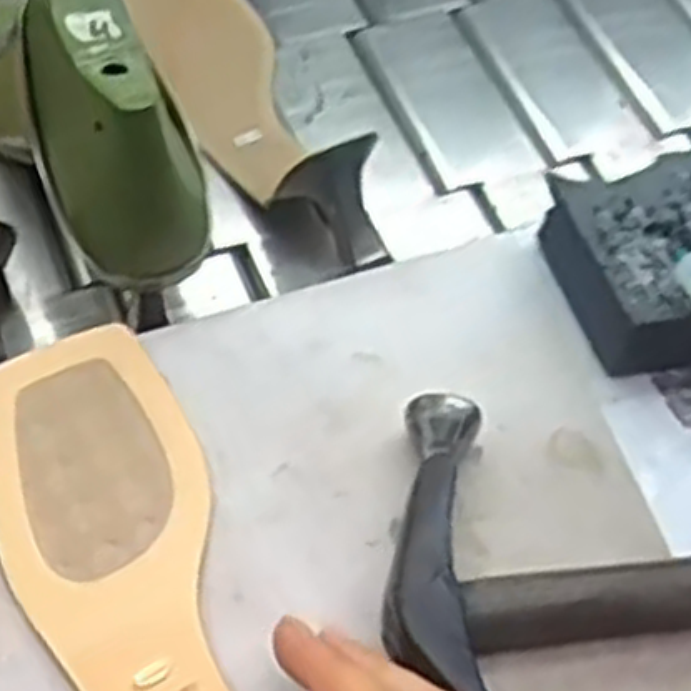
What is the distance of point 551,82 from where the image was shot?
660mm

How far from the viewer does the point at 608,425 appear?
1.517ft

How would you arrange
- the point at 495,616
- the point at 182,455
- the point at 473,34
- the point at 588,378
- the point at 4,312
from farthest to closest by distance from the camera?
the point at 473,34
the point at 4,312
the point at 588,378
the point at 182,455
the point at 495,616

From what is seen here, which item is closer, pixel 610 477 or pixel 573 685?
pixel 573 685

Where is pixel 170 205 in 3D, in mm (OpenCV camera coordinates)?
(-67, -53, 446)

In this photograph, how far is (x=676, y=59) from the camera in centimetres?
67.8

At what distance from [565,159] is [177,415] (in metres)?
0.291

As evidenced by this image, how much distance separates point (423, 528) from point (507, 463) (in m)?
0.060

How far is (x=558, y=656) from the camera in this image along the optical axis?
1.330 ft

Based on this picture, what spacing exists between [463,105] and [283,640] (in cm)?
36.7

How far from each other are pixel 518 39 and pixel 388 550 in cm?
36.8

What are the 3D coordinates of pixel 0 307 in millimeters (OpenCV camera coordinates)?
(-163, -18, 543)

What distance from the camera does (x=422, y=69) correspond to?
0.656 meters

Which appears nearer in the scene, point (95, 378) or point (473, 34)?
point (95, 378)

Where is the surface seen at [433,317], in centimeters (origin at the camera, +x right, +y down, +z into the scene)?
(3.6, -1.1, 48.6)

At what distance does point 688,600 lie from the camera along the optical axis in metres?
0.406

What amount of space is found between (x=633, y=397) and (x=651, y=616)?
0.099 meters

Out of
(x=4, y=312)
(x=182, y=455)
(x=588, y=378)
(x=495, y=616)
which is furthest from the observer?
(x=4, y=312)

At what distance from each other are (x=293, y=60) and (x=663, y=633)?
37.4 cm

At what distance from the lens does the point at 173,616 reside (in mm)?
388

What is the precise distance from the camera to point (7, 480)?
415mm

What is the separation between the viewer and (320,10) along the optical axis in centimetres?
67.8

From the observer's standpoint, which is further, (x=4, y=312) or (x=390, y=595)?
(x=4, y=312)
